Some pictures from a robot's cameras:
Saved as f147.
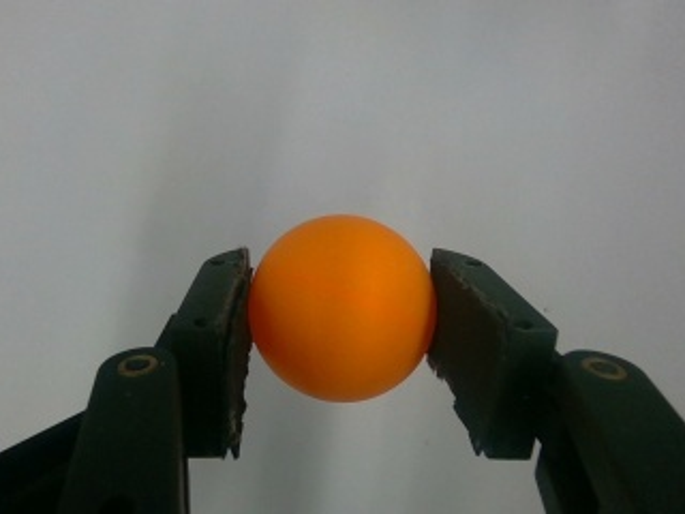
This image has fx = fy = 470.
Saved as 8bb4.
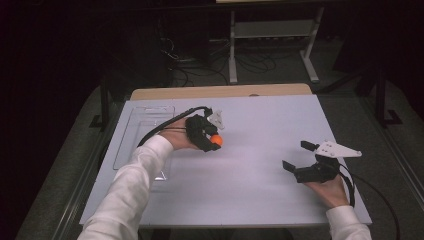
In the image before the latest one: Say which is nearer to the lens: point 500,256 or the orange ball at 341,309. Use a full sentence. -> Checking point 500,256 against the orange ball at 341,309, the one with less depth is the orange ball at 341,309.
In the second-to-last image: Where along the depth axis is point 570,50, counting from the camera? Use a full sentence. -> From the look of it, point 570,50 is 22.0 cm from the camera.
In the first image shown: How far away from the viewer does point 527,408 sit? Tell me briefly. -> The camera is separated from point 527,408 by 7.0 cm.
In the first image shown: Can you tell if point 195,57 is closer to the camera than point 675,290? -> No
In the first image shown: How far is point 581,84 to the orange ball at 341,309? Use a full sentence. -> A straight line from point 581,84 to the orange ball at 341,309 would be 19.6 cm long.
